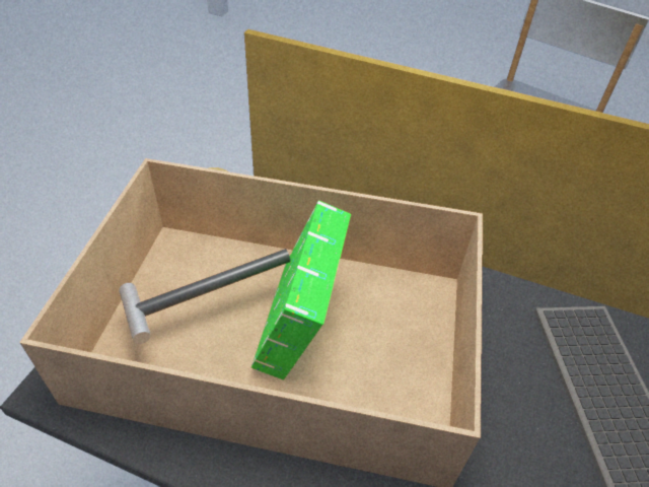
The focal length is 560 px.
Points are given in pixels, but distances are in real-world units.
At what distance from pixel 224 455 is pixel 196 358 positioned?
0.171 metres

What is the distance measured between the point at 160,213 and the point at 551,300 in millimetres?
760

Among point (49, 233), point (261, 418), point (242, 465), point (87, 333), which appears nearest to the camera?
point (261, 418)

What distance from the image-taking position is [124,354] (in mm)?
922

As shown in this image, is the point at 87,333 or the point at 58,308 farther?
the point at 87,333

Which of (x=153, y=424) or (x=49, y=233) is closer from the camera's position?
(x=153, y=424)

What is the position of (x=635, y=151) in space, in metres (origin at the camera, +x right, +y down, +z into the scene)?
(0.603, -0.178, 1.089)

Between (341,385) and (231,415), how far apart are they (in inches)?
8.01

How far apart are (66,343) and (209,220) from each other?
0.352 m

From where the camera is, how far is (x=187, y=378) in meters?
0.716

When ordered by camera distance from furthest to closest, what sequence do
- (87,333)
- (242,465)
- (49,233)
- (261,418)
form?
(49,233) → (87,333) → (242,465) → (261,418)

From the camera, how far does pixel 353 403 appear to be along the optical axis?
879 millimetres

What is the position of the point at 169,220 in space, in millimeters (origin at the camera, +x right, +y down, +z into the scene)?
(-305, -45, 1107)

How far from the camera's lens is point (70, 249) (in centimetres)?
223.1

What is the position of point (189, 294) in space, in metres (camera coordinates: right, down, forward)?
(-0.218, 0.082, 0.903)

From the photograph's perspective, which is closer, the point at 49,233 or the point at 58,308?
the point at 58,308

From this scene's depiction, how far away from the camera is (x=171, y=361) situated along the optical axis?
91.7 cm

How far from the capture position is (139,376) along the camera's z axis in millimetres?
739

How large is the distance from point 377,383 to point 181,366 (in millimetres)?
320

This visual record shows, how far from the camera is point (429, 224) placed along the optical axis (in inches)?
38.49

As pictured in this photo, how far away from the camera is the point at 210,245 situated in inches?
43.19

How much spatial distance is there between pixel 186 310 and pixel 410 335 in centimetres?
39.4

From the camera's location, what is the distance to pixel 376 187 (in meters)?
1.402
